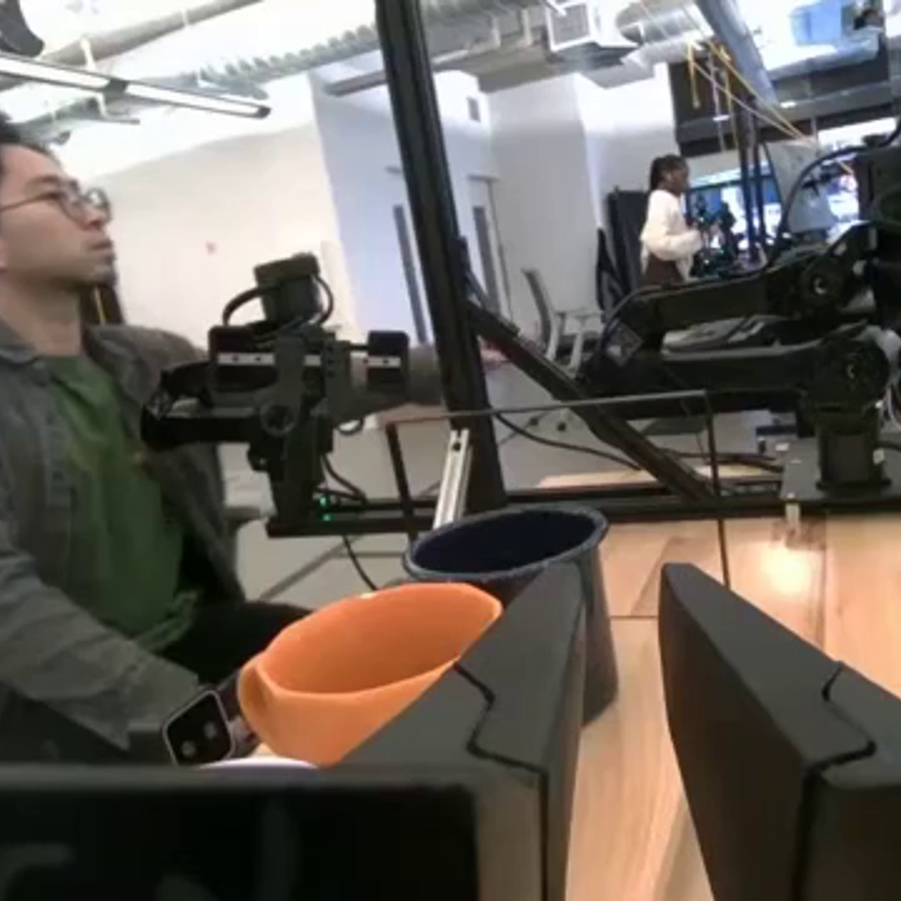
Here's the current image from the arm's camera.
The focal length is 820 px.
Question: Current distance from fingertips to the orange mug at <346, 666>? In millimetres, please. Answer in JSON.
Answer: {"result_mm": 253}

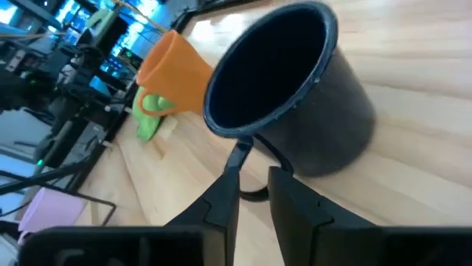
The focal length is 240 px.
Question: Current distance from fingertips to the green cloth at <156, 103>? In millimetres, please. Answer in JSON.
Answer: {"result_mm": 377}

